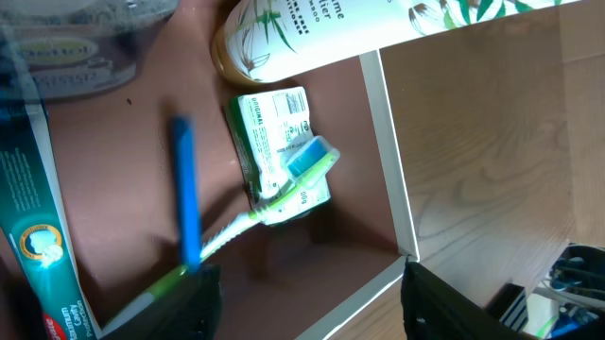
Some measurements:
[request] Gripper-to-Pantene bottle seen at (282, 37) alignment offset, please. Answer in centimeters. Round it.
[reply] 1 centimeter left / 7 centimeters up.
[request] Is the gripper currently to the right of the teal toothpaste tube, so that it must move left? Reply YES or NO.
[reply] YES.
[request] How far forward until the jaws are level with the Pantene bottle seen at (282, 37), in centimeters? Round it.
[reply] About 8 centimeters.
